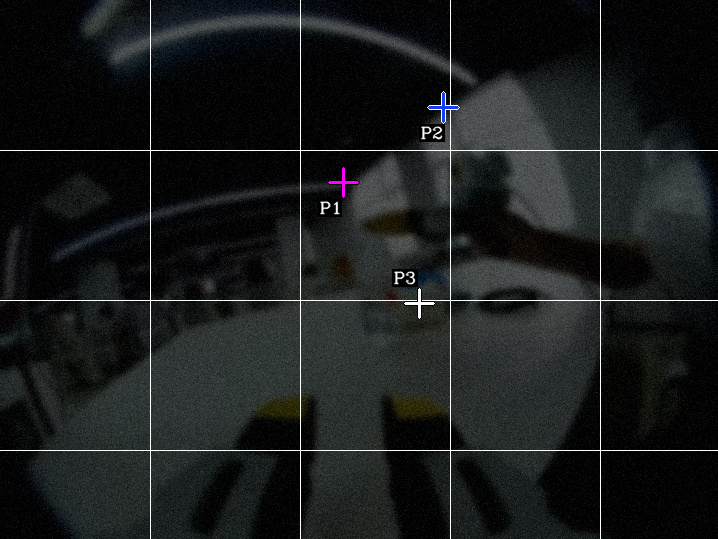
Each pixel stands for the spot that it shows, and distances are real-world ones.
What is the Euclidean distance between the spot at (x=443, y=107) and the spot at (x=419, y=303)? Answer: 3.35 meters
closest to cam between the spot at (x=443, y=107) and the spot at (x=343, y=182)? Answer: The spot at (x=443, y=107)
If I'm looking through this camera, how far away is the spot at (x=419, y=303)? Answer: 0.39 meters
